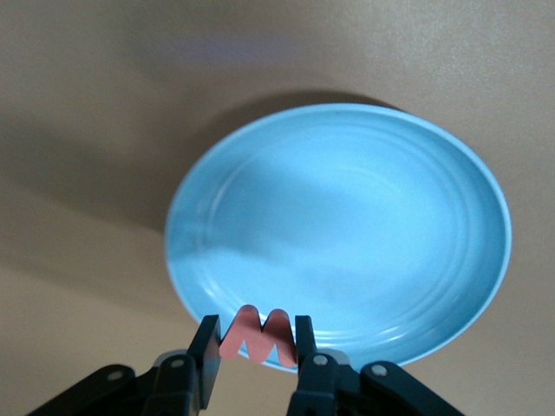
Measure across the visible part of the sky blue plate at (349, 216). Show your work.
Real size ~ 18.8 cm
Edge pixels: (181, 184), (503, 275)
Size in pixels = sqrt((503 - 181)**2 + (275 - 184)**2) = 335 px
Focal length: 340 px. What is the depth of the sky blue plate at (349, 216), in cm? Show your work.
Depth = focal length * real size / size in pixels = 340 * 18.8 / 335 = 19.1 cm
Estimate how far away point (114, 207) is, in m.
0.219
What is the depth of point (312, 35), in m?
0.161
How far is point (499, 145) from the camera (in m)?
0.180
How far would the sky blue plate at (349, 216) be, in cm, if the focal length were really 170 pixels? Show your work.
Depth = focal length * real size / size in pixels = 170 * 18.8 / 335 = 9.5 cm
